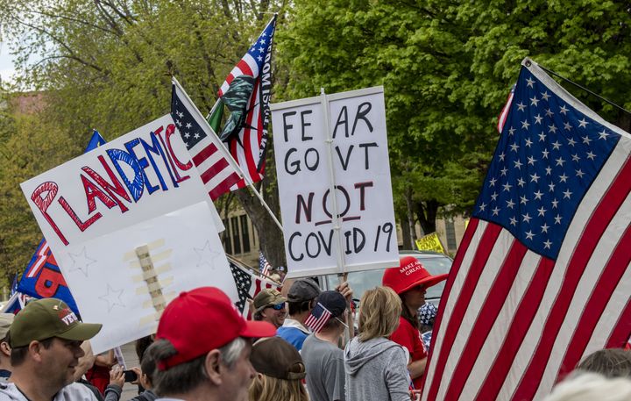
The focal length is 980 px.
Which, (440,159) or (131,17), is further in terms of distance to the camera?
(131,17)

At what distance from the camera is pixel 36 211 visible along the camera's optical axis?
19.2ft

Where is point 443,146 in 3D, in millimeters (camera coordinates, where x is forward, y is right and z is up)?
(23719, 3081, 1292)

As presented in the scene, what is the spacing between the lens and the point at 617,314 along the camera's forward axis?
4.75 m

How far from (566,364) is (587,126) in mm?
1190

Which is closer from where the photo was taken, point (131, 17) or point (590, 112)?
point (590, 112)

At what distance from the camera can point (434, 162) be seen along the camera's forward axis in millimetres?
24625

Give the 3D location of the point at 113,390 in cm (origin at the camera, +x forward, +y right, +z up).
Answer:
(581, -120, -113)

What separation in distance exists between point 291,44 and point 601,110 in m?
7.77

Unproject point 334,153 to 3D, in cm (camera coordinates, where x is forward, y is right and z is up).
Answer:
(648, 12, 31)

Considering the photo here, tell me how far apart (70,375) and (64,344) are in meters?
0.15

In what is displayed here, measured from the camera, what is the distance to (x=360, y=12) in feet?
74.2

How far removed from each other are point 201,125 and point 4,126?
40.0 m

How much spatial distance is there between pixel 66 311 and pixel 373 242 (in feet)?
7.99

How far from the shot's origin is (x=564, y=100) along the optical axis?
5.01 metres

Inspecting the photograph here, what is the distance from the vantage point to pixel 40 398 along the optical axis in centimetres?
425

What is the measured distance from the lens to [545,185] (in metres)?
5.02

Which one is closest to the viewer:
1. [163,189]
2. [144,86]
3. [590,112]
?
[590,112]

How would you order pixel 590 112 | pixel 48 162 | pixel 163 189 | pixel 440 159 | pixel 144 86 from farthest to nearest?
pixel 48 162, pixel 144 86, pixel 440 159, pixel 163 189, pixel 590 112

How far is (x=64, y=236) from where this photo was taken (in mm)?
5738

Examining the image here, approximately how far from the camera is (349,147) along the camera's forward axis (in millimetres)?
6457

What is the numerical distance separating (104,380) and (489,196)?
123 inches

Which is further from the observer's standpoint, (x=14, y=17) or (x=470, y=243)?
(x=14, y=17)
